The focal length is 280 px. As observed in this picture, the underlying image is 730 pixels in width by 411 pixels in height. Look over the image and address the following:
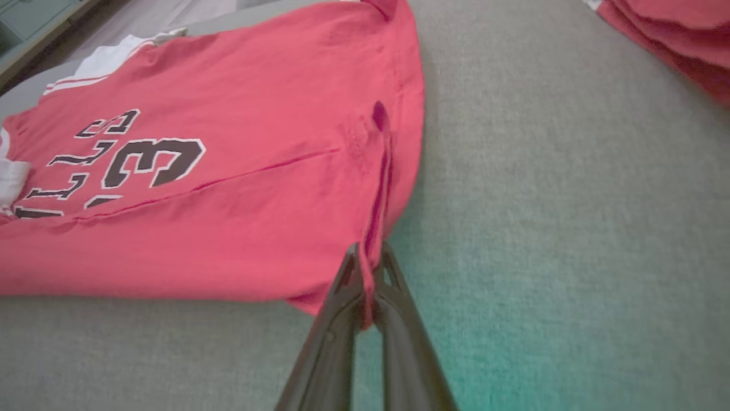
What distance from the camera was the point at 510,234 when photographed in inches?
4.74

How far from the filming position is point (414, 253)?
125 millimetres

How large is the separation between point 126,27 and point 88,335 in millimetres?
2316

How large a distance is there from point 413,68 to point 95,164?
233 mm

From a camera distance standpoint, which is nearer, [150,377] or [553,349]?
[553,349]

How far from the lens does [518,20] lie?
18.9 centimetres

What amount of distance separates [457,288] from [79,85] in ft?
1.309

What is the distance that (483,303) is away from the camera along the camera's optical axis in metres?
0.112

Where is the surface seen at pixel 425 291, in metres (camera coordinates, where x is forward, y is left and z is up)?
(0.118, -0.025, -0.027)

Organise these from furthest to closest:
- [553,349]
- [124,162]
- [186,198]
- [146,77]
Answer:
[146,77], [124,162], [186,198], [553,349]

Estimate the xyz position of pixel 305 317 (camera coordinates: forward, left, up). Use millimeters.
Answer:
(124, 26, -40)

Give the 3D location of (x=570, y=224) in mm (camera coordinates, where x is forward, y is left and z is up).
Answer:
(118, -87, 2)

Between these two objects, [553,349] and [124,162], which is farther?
[124,162]

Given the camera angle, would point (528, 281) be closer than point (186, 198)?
Yes

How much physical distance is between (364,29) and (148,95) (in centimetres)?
18.3

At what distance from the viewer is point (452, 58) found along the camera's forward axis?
0.178 metres

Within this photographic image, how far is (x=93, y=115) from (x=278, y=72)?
18.0cm

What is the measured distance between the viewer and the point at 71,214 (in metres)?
0.176

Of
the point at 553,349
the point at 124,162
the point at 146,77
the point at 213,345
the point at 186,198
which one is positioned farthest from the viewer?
the point at 146,77

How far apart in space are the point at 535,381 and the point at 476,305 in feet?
0.106

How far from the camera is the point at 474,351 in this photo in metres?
0.106

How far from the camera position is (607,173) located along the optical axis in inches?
4.89

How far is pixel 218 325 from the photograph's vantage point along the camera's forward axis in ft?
0.429
